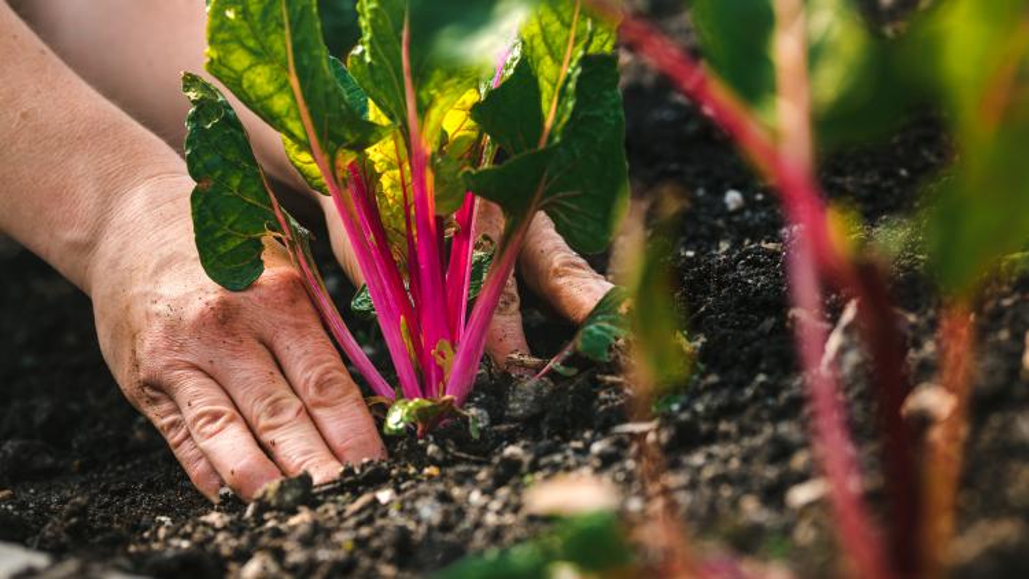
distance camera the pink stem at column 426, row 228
79.2cm.
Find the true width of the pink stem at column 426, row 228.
0.8cm.
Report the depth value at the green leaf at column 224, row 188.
80.1cm.
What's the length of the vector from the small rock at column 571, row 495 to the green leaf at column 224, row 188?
29.2cm.
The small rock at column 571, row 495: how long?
3.4cm.
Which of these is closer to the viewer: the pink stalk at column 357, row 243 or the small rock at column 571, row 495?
The small rock.
